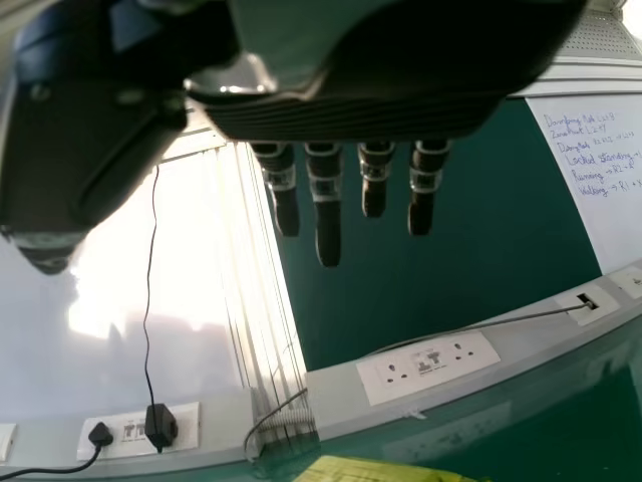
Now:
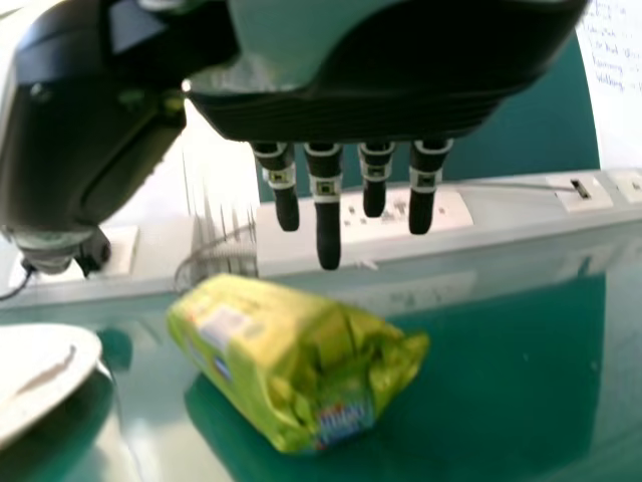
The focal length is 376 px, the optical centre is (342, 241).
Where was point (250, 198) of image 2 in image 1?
[297, 367]
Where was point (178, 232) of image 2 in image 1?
[237, 405]
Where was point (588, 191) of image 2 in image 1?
[595, 301]
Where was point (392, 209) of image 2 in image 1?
[428, 361]
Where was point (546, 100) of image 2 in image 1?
[540, 229]
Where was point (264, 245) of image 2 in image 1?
[319, 410]
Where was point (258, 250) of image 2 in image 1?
[315, 415]
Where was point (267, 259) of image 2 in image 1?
[325, 424]
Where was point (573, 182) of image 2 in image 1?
[579, 296]
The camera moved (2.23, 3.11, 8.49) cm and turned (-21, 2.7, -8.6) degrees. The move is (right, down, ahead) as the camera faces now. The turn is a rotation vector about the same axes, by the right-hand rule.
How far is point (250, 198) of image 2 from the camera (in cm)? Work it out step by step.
In image 1: (297, 367)
Lens distortion: small
Corrected for the turn = (297, 367) rotated by (21, -2.7, 8.6) degrees = (274, 217)
Parallax in x = 274 - 250 = 24 px
Pixels from centre = 274 - 342 = -68 px
Depth = (focal length * move right - pixels from centre * move ahead) / parallax = (376 * 2.23 - (-68) * 8.49) / 24 = (838.48 - (-577.32)) / 24 = 1415.8 / 24 = 59.0 cm
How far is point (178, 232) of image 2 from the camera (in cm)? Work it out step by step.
In image 1: (237, 405)
Lens distortion: too large to triangulate
Depth by eye ~ 52.9 cm
